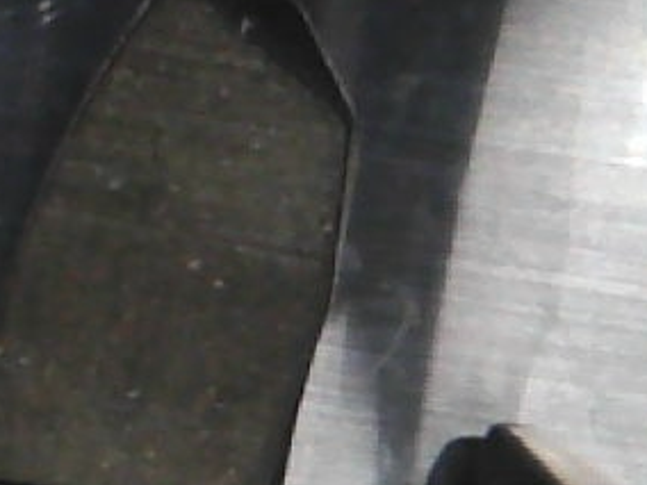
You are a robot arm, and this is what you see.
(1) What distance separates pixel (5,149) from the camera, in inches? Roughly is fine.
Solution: 5 inches.
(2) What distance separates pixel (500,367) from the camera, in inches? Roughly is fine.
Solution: 6 inches.
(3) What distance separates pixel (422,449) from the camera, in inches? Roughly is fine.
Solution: 6 inches.
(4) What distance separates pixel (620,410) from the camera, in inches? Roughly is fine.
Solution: 6 inches.
